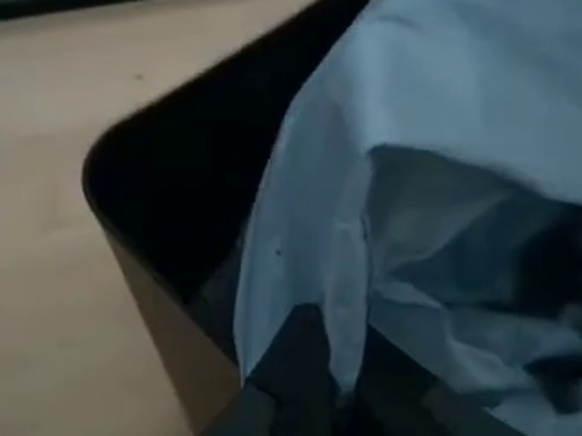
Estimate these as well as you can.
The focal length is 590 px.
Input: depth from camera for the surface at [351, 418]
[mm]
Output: 78 mm
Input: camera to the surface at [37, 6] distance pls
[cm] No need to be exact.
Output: 50 cm
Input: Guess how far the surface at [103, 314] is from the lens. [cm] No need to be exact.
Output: 38 cm
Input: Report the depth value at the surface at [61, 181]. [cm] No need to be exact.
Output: 42 cm
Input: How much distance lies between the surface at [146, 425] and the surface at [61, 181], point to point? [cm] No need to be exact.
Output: 19 cm
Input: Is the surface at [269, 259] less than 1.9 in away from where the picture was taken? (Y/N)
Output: N
